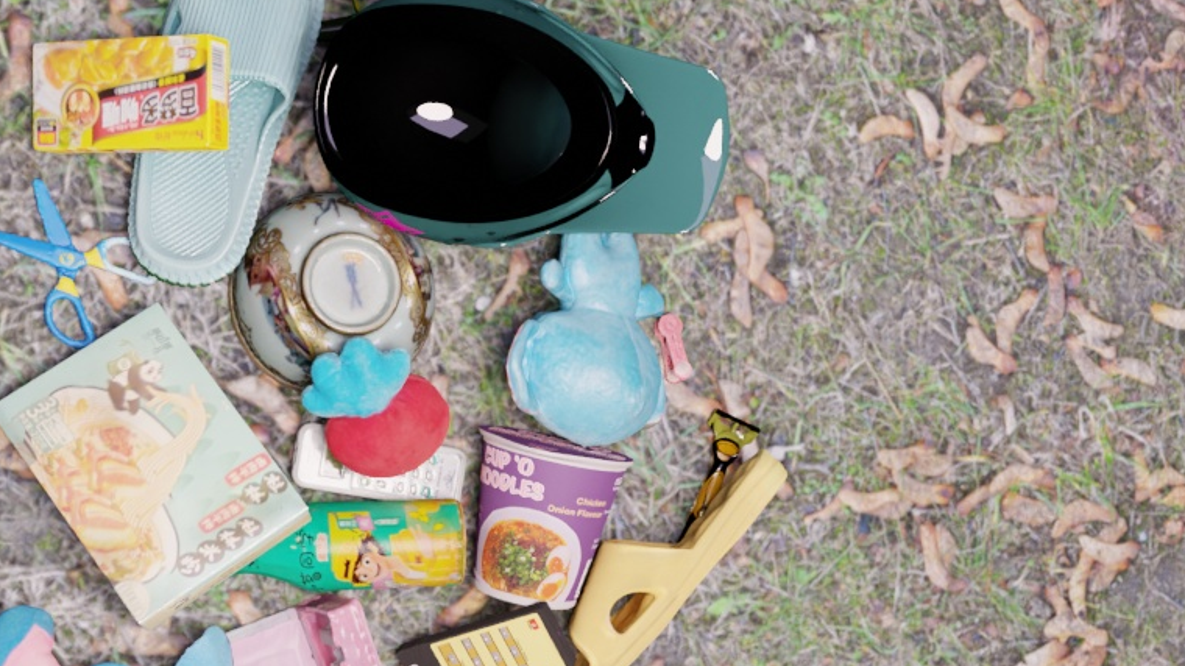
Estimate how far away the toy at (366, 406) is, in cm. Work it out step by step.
Opposite edges: (322, 353), (418, 468)
Actual size ≈ 11.0 cm
Size in the image = √((418 − 322)² + (468 − 353)²) = 150 px
Focal length ≈ 1430 px
Depth = focal length × actual size / size in the image = 1430 × 11.0 / 150 = 104.9 cm
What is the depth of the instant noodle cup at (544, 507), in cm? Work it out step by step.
Opposite edges: (553, 435), (553, 609)
Actual size ≈ 13.4 cm
Size in the image = 609 − 435 = 174 px
Depth = focal length × actual size / size in the image = 1430 × 13.4 / 174 = 110.1 cm
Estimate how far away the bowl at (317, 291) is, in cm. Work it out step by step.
Opposite edges: (227, 291), (430, 291)
Actual size ≈ 15.1 cm
Size in the image = 430 − 227 = 203 px
Depth = focal length × actual size / size in the image = 1430 × 15.1 / 203 = 106.4 cm
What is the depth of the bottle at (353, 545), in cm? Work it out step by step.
Opposite edges: (243, 567), (467, 566)
Actual size ≈ 16.8 cm
Size in the image = √((467 − 243)² + (567 − 566)²) = 224 px
Depth = focal length × actual size / size in the image = 1430 × 16.8 / 224 = 107.2 cm
